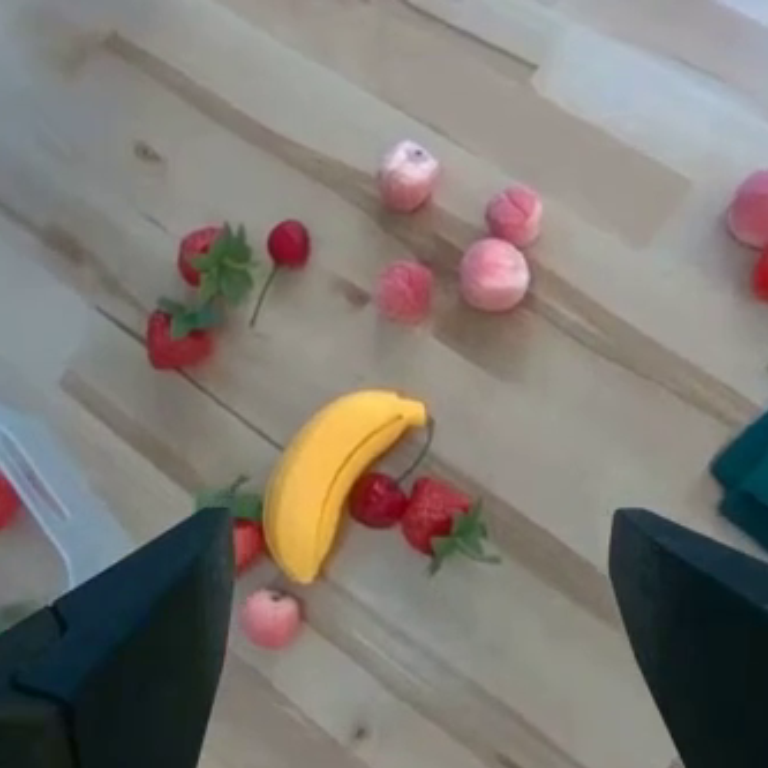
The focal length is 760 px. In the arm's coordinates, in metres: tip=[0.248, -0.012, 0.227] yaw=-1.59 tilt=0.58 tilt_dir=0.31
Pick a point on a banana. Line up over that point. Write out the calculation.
Banana: at (354, 430)
Going straight down, the gripper lands at: (510, 550)
Gap right in the image ≈ -0.065 m
Gap up in the image ≈ 0.053 m
Image right, in the arm's axes = (cos(yaw), sin(yaw)) = (cos(-1.59), sin(-1.59)) = (-0.019, -1.000)
Image up, in the arm's axes = (-sin(yaw), cos(yaw)) = (1.000, -0.019)
Move = gap right × image right + gap up × image up = -0.065 × (-0.019, -1.000) + 0.053 × (1.000, -0.019) = (0.054, 0.064) m
Goal = tip + move = (0.248, -0.012) + (0.054, 0.064) = (0.302, 0.052) m
Length of the move = √(0.054² + 0.064²) = 0.084 m
Lined up to begin with (within 0.02 m)? 0.084 ≥ 0.02, so no
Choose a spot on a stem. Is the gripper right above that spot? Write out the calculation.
Stem: at (409, 471)
Going straight down, the gripper lands at: (510, 550)
Gap right in the image ≈ -0.045 m
Gap up in the image ≈ 0.037 m
Image right, in the arm's axes = (cos(yaw), sin(yaw)) = (cos(-1.59), sin(-1.59)) = (-0.019, -1.000)
Image up, in the arm's axes = (-sin(yaw), cos(yaw)) = (1.000, -0.019)
Move = gap right × image right + gap up × image up = -0.045 × (-0.019, -1.000) + 0.037 × (1.000, -0.019) = (0.038, 0.044) m
Goal = tip + move = (0.248, -0.012) + (0.038, 0.044) = (0.286, 0.032) m
Length of the move = √(0.038² + 0.044²) = 0.058 m
Lined up (within 0.02 m)? 0.058 ≥ 0.02, so no
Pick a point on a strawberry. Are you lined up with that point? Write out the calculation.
Strawberry: at (446, 531)
Going straight down, the gripper lands at: (510, 550)
Gap right in the image ≈ -0.025 m
Gap up in the image ≈ 0.009 m
Image right, in the arm's axes = (cos(yaw), sin(yaw)) = (cos(-1.59), sin(-1.59)) = (-0.019, -1.000)
Image up, in the arm's axes = (-sin(yaw), cos(yaw)) = (1.000, -0.019)
Move = gap right × image right + gap up × image up = -0.025 × (-0.019, -1.000) + 0.009 × (1.000, -0.019) = (0.009, 0.025) m
Goal = tip + move = (0.248, -0.012) + (0.009, 0.025) = (0.257, 0.013) m
Length of the move = √(0.009² + 0.025²) = 0.027 m
Lined up (within 0.02 m)? 0.027 ≥ 0.02, so no
